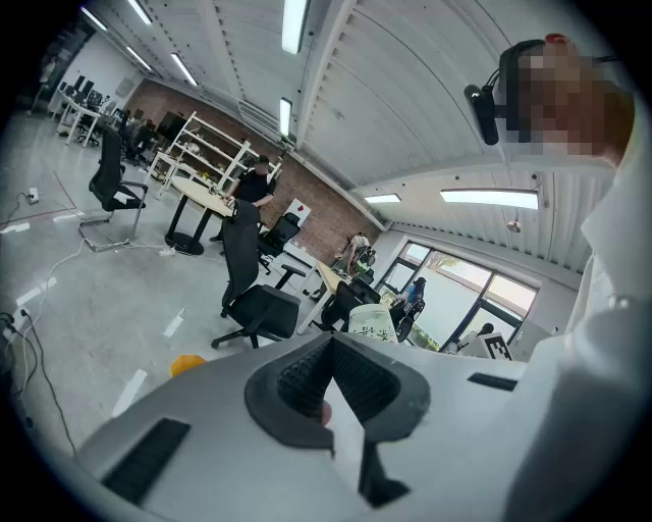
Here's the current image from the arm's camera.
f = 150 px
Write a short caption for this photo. Tilted fisheye view of a busy open workspace
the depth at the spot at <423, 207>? 3.08 metres
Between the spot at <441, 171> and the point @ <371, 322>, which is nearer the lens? The point @ <371, 322>
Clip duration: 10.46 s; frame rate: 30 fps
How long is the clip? 10.46 s
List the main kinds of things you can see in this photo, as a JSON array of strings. ["office chairs", "tables", "people", "white shelving unit", "ceiling lights", "windows", "cables", "brick wall", "gripper"]
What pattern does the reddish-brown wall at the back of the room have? A brick pattern
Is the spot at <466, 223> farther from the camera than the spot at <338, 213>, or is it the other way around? The spot at <338, 213>
